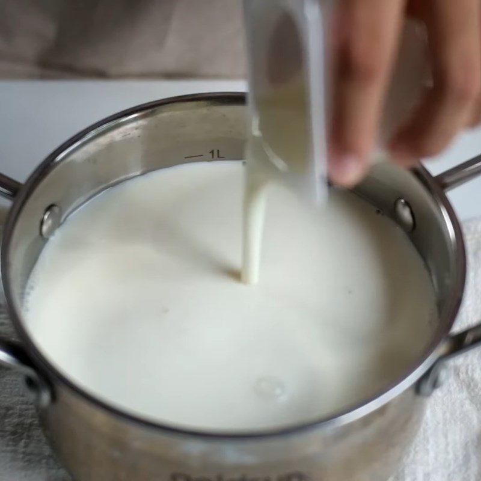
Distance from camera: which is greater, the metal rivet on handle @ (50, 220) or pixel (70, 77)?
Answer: pixel (70, 77)
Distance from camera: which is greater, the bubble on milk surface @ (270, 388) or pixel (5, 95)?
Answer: pixel (5, 95)
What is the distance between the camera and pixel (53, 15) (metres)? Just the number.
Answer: 0.529
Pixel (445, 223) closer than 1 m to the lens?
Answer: Yes
